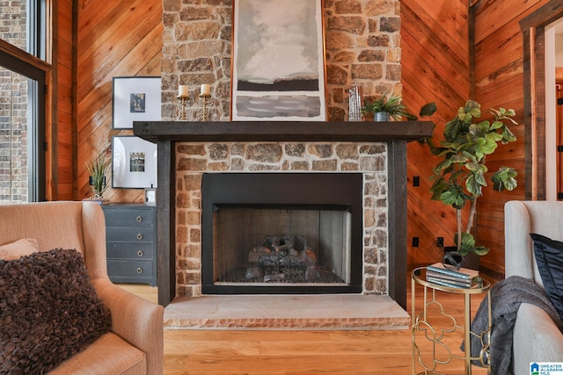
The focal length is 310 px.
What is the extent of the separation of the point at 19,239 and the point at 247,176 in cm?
156

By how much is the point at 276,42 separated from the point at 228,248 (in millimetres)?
1847

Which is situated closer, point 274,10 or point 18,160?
point 274,10

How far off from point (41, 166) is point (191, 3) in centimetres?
235

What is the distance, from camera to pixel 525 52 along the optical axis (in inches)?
115

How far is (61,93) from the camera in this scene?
3.50 metres

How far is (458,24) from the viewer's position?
140 inches

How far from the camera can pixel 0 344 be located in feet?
3.46

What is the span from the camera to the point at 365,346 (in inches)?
81.2

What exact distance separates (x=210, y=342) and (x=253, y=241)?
2.99ft

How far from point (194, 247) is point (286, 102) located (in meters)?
1.46

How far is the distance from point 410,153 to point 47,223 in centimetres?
336

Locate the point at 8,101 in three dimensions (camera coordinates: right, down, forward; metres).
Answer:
(-2.67, -0.84, 2.99)

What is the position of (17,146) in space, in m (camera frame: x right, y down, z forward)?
(-2.67, -0.42, 3.10)

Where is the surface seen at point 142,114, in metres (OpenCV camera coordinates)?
(-1.63, -0.86, 3.61)

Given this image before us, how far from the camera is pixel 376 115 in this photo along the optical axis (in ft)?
7.94

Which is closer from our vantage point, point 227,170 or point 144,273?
point 227,170

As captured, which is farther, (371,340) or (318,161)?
(318,161)

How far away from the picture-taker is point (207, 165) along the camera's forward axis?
2629mm

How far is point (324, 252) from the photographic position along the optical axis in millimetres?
2783

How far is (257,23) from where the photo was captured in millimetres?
2604

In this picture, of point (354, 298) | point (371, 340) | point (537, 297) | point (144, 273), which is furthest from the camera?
point (144, 273)

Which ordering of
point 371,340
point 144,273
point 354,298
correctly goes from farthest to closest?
point 144,273 → point 354,298 → point 371,340
